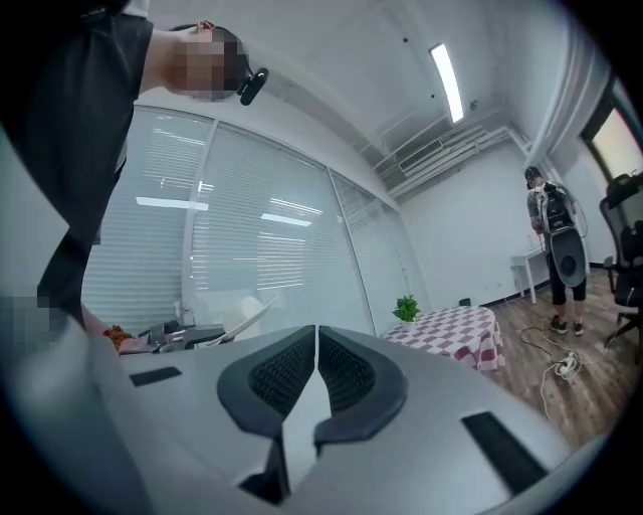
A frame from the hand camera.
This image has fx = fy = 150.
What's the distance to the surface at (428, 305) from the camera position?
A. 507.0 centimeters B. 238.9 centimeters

B

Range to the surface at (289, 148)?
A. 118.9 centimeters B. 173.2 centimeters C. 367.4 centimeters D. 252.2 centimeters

A

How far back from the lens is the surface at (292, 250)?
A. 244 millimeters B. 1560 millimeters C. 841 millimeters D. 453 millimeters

C

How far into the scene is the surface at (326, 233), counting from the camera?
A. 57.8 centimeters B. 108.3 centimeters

B

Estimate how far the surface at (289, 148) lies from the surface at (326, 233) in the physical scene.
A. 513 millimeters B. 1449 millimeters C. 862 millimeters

C

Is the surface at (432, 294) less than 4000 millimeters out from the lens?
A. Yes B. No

A

